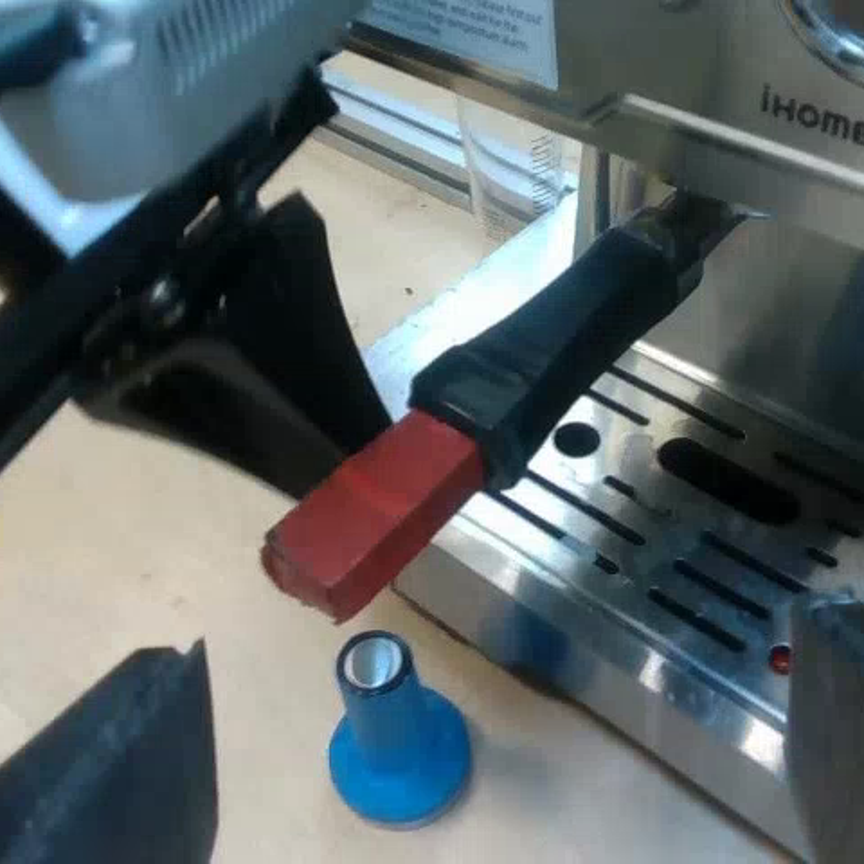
### For a two-finger grasp, how wide is the blue tamper near column 395, row 729?
Something like 4.6 centimeters.

### Given the espresso machine near column 854, row 360 and the table near column 98, row 576, return the one closer to the camera.
The espresso machine is in front.

